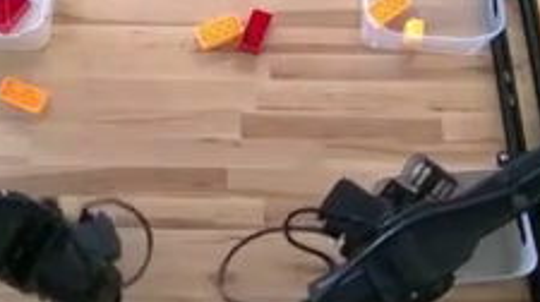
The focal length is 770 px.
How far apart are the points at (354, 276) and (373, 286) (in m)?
0.022
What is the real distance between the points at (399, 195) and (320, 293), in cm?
16.7
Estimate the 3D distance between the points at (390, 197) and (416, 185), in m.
0.032
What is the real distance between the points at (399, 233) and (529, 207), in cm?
10.6
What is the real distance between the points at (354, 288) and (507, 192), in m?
0.162
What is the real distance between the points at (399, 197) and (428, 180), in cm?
3.6
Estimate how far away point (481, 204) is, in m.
0.641
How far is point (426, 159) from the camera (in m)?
0.805
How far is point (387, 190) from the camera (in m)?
0.839
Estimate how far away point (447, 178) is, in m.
0.805
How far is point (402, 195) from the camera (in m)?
0.820
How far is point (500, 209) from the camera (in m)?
0.635
